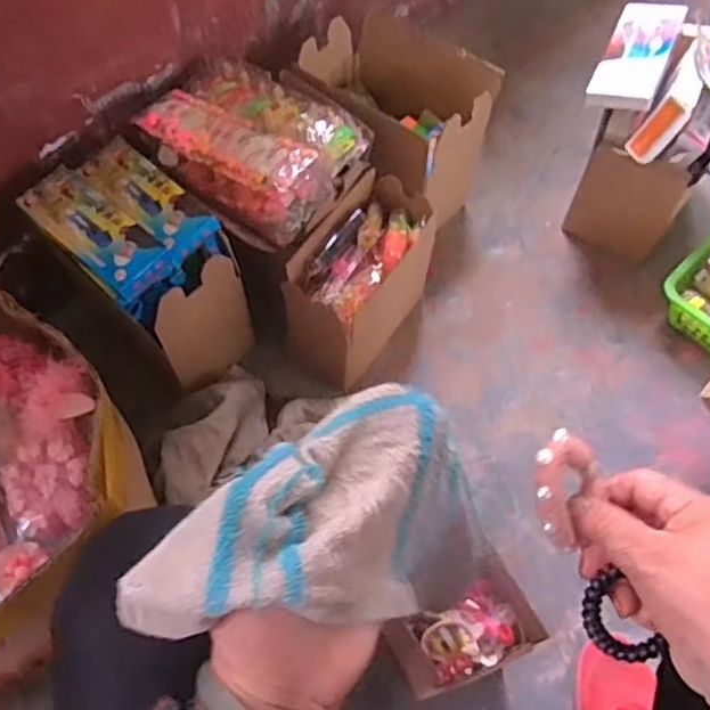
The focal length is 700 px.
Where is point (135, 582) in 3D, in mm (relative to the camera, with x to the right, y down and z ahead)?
(-95, 98, 290)

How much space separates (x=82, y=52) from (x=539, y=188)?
2.364 ft

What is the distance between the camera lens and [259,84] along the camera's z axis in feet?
2.914

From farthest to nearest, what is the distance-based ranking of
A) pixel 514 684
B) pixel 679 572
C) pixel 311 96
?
pixel 311 96
pixel 514 684
pixel 679 572

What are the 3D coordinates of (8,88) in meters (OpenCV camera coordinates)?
(-0.368, -0.282, 0.736)

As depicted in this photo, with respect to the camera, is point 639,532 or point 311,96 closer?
point 639,532

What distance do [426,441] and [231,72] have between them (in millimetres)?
718

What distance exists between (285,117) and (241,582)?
0.679 metres

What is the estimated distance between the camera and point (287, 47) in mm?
1042

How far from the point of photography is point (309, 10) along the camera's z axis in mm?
1062

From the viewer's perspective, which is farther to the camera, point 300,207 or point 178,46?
point 178,46

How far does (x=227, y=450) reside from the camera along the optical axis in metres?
0.793

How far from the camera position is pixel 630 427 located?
3.079ft

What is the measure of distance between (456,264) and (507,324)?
0.123 m

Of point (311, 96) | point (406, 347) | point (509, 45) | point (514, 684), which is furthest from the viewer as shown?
point (509, 45)

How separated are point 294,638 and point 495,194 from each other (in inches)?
37.36

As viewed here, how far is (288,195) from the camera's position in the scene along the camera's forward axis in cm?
79.1

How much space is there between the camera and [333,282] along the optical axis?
2.813 feet

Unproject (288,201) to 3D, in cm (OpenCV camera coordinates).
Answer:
(-7.6, -17.3, 79.3)

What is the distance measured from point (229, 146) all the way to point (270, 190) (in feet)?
0.258

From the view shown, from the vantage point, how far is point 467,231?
3.581 feet

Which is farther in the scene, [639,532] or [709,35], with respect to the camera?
[709,35]

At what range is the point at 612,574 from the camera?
36.1cm
